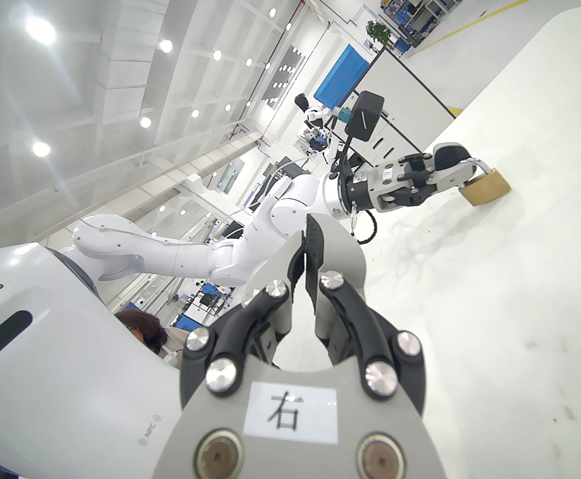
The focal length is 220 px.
depth from camera for the surface at (337, 304)
(in mm) Format: JSON Answer: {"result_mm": 80}
camera to the surface at (85, 441) distance pls
(in mm) Format: JSON Answer: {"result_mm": 231}
What is the depth value of the surface at (228, 369) (mm)? Format: JSON Answer: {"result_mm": 59}
